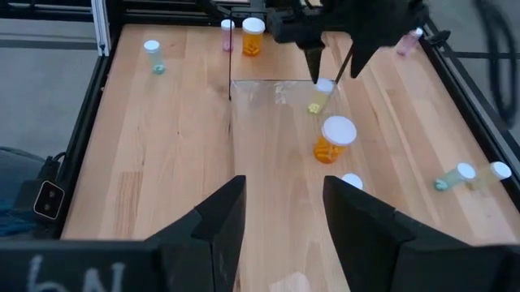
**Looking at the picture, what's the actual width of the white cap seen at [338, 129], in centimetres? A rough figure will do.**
roughly 4cm

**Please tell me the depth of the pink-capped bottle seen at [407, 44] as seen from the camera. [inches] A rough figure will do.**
roughly 24in

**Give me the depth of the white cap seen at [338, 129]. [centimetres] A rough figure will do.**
roughly 36cm

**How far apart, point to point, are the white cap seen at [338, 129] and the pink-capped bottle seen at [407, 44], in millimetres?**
roughly 403mm

